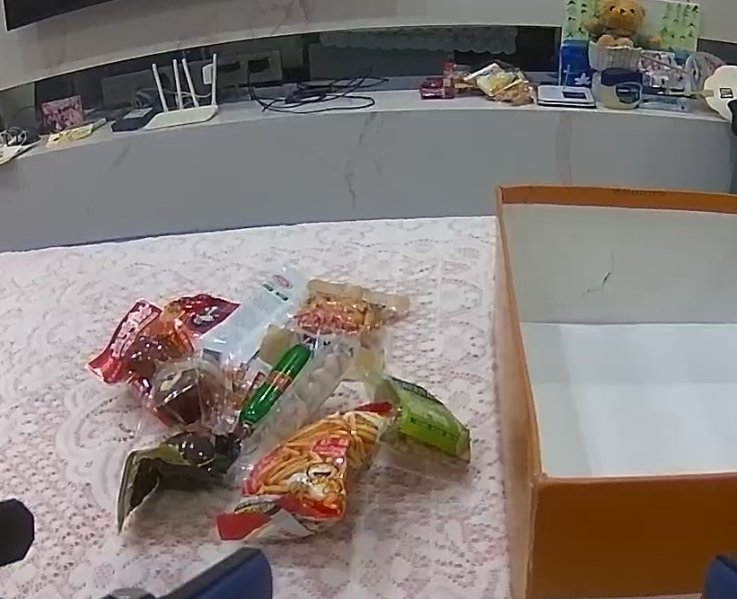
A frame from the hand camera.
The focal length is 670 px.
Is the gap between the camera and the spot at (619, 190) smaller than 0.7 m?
Yes
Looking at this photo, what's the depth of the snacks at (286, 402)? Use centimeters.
41.7 cm
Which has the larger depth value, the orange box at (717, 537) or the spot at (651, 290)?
The spot at (651, 290)
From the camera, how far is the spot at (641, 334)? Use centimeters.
48.0 cm
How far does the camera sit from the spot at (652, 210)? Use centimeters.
44.6 cm
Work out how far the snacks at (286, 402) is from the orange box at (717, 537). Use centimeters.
27.2 cm
